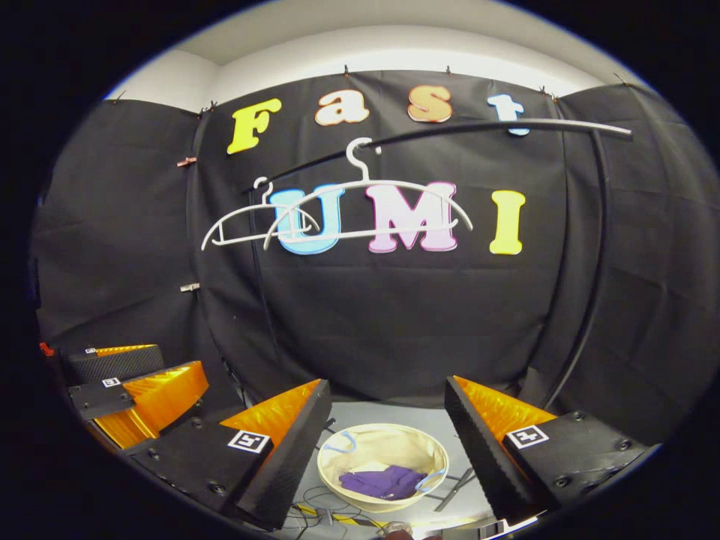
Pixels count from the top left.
Estimate, in the real 3D scene, the distance from the spot at pixel column 454, row 135 to the spot at pixel column 403, row 137. 693 millimeters
Can you estimate how far the spot at pixel column 337, row 444 is from the spot at pixel column 529, row 339? 1039 millimeters
How far off is the spot at pixel column 529, row 339 from whoever took this picture? 953 millimeters
